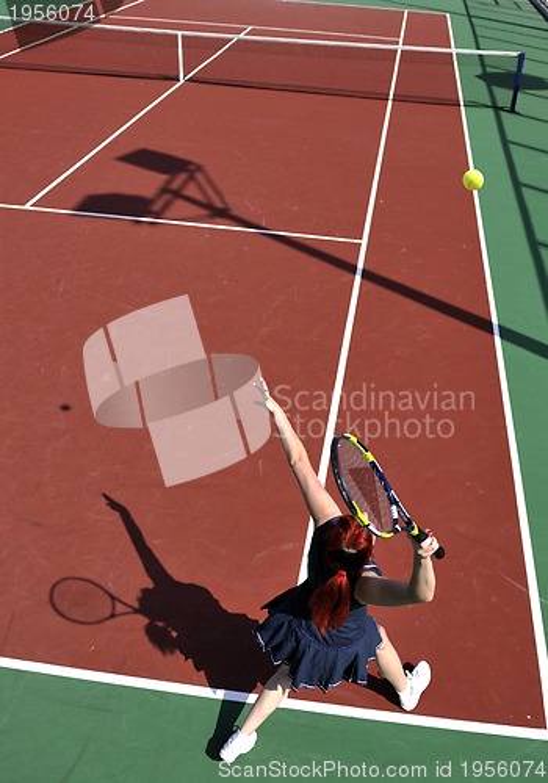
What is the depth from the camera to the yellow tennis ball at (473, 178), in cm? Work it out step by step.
Opposite edges: (473, 168), (473, 191)
Real size across the view ≈ 30.0 cm
Size in pixels = 191 - 168 = 23 px
Focal length ≈ 810 px
Depth = focal length · real size / size in pixels = 810 · 30.0 / 23 = 1056.5 cm
